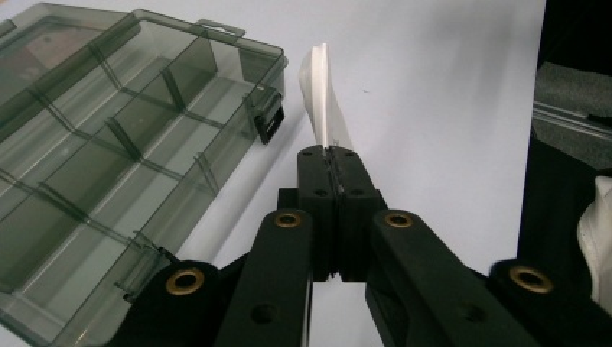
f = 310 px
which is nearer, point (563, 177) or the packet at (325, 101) The packet at (325, 101)
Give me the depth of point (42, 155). About 21.2 centimetres
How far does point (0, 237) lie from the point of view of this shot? About 14.8 centimetres
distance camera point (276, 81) About 20.9 centimetres
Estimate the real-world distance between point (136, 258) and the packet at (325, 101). About 10.8 centimetres
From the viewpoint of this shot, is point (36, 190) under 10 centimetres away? No
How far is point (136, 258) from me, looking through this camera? About 14.0 centimetres
